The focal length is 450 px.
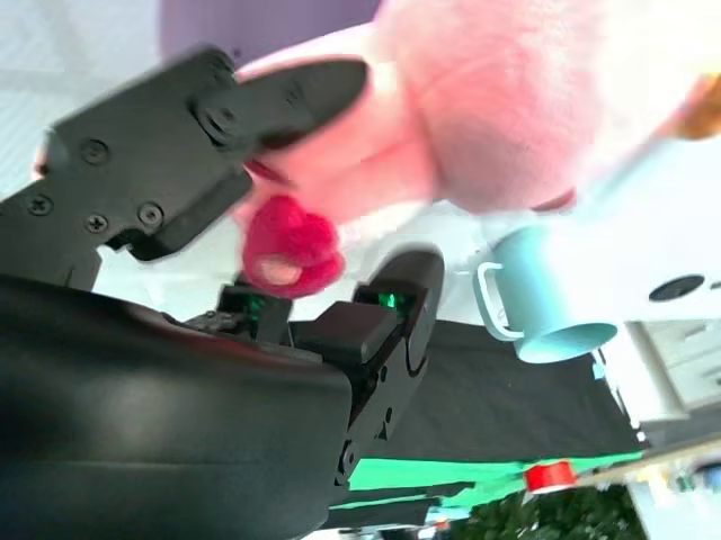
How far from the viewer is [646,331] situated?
143.2cm

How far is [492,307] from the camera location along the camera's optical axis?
33.3 centimetres

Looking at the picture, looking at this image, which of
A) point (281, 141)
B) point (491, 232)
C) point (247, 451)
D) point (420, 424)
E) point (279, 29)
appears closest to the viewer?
point (247, 451)

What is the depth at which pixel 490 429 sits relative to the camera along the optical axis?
0.776 meters

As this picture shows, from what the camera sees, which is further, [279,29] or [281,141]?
[279,29]

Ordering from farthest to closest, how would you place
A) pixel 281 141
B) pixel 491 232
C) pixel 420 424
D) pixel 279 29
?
pixel 420 424 > pixel 491 232 > pixel 279 29 > pixel 281 141

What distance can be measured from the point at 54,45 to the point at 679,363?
164.9 cm

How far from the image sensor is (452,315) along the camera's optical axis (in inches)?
19.10

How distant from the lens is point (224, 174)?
0.261 ft

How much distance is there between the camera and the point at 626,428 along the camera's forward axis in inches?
32.99

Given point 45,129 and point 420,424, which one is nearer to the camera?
point 45,129

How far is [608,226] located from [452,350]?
1.557 ft

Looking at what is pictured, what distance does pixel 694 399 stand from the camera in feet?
4.361

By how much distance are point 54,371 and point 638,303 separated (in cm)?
57.8

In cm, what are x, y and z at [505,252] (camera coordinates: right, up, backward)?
(11.6, 1.7, -36.5)

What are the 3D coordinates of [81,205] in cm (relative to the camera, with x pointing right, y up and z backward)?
(-4.2, 1.0, -6.5)

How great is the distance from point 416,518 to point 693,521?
4.250 feet

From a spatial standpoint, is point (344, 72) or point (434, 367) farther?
point (434, 367)

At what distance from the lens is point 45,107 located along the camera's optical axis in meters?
0.228

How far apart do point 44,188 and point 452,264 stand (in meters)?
0.359

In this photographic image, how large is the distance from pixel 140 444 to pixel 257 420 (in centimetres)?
1.8

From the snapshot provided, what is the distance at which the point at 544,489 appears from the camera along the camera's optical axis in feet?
2.687

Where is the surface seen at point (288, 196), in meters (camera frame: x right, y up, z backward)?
(-0.018, 0.019, -0.108)
